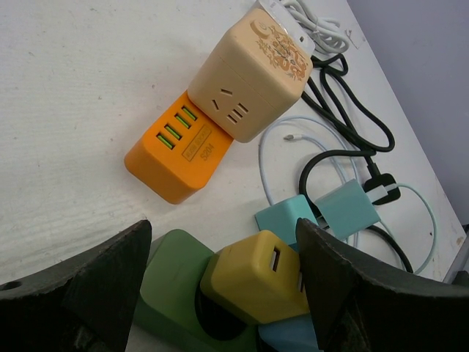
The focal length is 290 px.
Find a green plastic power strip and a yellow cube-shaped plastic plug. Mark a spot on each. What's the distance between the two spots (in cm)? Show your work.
Green plastic power strip: at (172, 286), depth ≈ 14.2 cm
Yellow cube-shaped plastic plug: at (253, 282), depth ≈ 12.1 cm
Difference across the image ≈ 4.0 cm
Depth difference = 14.2 - 12.1 = 2.1 cm
Distance = √(difference across the image² + depth difference²) = √(4.0² + 2.1²) = 4.5 cm
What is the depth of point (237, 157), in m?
0.249
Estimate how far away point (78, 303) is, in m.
0.079
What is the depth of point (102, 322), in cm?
9.2
